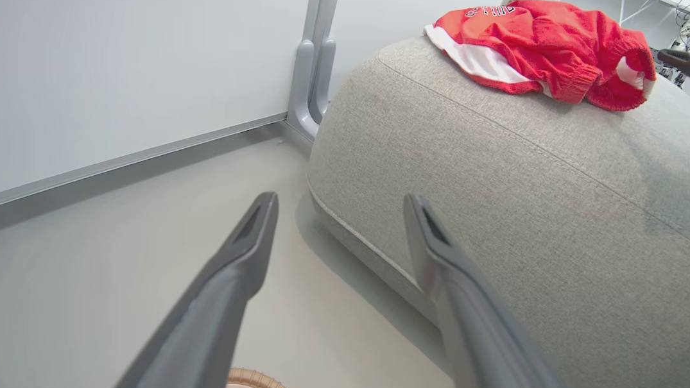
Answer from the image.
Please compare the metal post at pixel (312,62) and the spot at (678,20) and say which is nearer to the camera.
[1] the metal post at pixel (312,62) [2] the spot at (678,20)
[1] the metal post at pixel (312,62)
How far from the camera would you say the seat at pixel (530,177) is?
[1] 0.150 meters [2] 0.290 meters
[2] 0.290 meters
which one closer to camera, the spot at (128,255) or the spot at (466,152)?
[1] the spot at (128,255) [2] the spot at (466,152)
[2] the spot at (466,152)
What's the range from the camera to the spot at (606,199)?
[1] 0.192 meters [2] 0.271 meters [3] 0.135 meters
[2] 0.271 meters
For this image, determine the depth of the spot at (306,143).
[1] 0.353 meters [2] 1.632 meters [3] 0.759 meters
[3] 0.759 meters
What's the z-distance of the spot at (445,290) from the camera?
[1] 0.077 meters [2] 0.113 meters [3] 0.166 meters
[1] 0.077 meters
